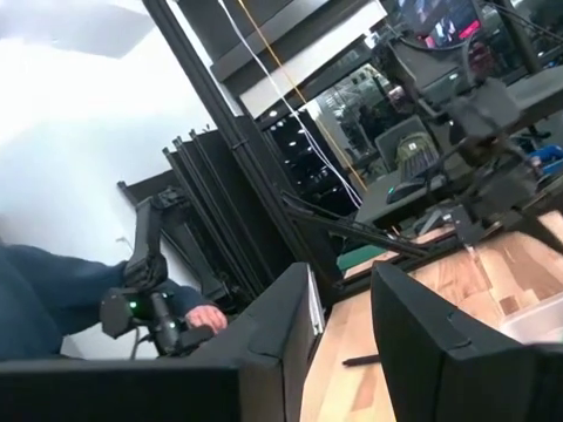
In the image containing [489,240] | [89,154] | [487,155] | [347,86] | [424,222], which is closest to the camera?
[487,155]

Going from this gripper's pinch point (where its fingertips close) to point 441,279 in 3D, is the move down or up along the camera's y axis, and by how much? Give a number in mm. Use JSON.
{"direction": "down", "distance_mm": 102}

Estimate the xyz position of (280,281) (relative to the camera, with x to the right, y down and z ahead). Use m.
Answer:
(0.000, 0.017, 0.090)

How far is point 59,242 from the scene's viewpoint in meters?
3.572

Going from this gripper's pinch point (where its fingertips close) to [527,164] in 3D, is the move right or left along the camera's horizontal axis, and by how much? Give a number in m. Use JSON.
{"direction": "right", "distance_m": 0.250}

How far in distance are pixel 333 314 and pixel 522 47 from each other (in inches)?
45.29

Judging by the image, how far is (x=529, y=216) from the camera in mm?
429

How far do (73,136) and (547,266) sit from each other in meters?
3.825

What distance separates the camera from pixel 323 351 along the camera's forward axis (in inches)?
26.14

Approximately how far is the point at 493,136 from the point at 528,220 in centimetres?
11.7

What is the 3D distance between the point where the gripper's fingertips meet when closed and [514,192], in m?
0.371

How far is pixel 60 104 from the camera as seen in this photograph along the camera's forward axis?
352.0 centimetres

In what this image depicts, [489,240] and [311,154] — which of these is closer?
[489,240]

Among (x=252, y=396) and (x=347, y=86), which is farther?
(x=347, y=86)

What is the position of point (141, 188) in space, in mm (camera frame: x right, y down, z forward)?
(-1293, -212, 3589)

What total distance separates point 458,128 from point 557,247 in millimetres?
184

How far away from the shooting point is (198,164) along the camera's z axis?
3394mm

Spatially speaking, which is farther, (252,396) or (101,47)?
(101,47)

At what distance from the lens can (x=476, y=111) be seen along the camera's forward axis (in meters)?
0.398

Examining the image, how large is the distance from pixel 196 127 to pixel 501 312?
11.332 feet

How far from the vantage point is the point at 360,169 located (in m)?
3.848

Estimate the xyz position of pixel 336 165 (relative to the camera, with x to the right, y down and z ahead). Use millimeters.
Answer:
(574, -471, 3949)

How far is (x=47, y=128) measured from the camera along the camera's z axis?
11.505ft

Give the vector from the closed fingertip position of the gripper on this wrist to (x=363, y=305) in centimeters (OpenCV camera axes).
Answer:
(14.5, 16.8, 63.4)

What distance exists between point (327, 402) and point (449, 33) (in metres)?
1.096

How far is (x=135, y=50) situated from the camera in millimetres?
3622

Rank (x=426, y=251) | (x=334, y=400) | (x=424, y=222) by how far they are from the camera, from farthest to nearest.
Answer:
(x=424, y=222), (x=426, y=251), (x=334, y=400)
